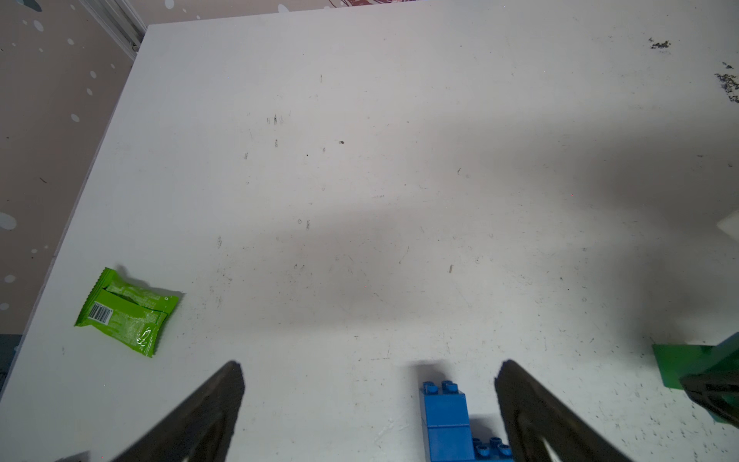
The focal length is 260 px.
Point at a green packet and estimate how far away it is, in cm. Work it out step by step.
Position in the image: (127, 312)
Endpoints: (88, 295), (161, 326)
Size in pixels = √((161 − 88)² + (326 − 295)²) = 79 px
True size ≈ 8.0 cm
Distance = focal length × true size / size in pixels = 260 × 8.0 / 79 = 26.3 cm
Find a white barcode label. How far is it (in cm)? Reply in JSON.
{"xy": [101, 313], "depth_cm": 24.8}
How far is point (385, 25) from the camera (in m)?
0.405
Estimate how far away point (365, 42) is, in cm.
39.2
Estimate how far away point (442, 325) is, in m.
0.244
